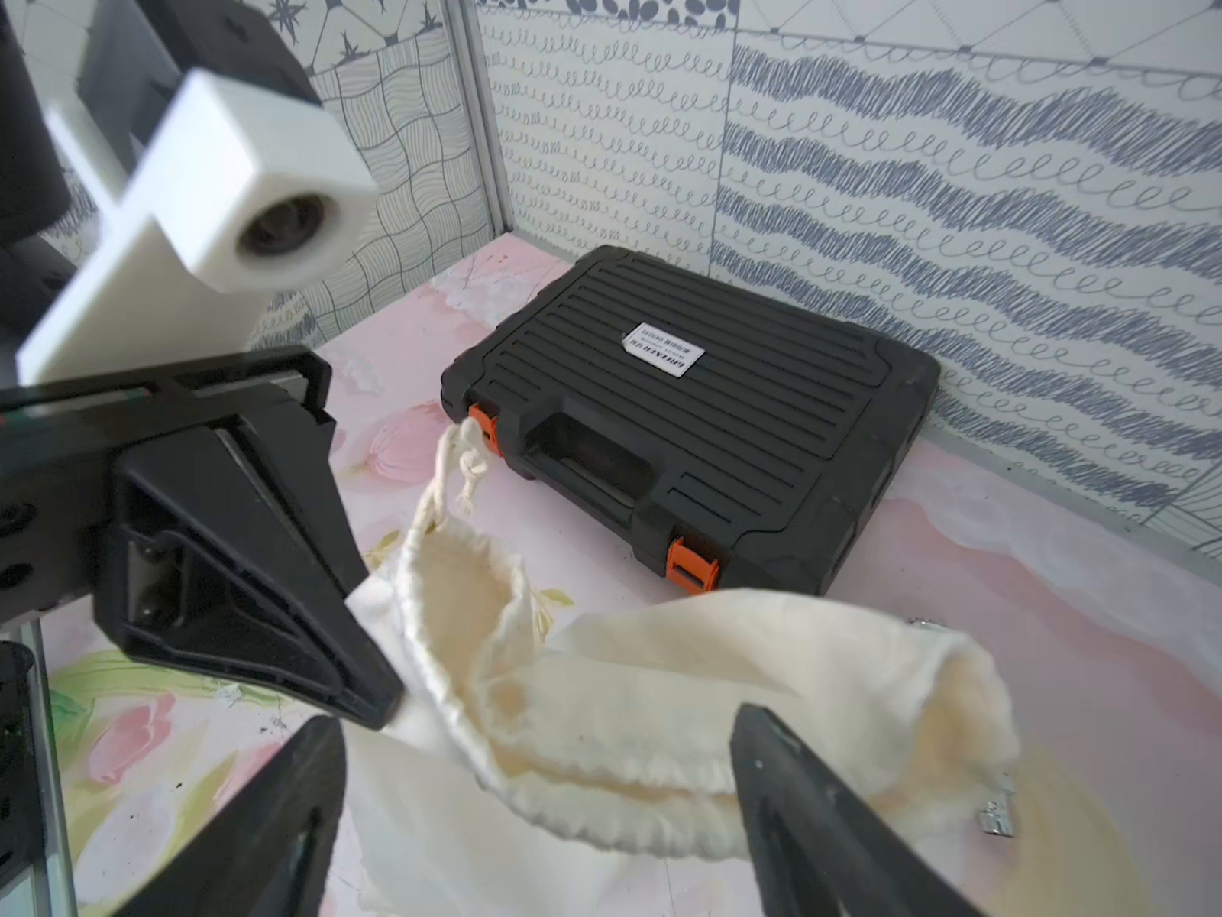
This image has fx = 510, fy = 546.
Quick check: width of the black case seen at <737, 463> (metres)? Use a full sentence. Side to side, the width of the black case seen at <737, 463> is about 0.358m.
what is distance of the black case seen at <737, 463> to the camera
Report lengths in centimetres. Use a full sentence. The black case seen at <737, 463> is at a depth of 38.8cm.
